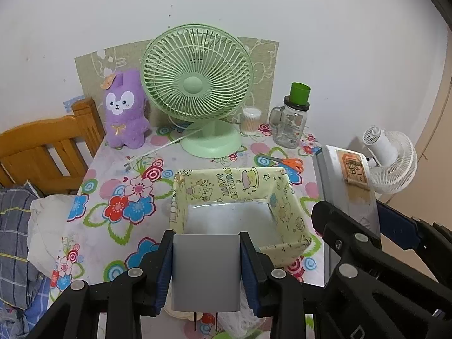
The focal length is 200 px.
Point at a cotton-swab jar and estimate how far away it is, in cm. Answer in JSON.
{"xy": [250, 121], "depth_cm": 52.5}
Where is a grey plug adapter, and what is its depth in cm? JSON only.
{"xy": [206, 273], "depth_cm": 9.7}
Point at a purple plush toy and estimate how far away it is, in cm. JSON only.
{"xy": [126, 113], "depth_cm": 46.3}
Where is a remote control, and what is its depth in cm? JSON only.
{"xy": [350, 182], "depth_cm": 9.6}
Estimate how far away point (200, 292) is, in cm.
9.4
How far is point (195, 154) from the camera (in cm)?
50.3
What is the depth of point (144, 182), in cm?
44.6
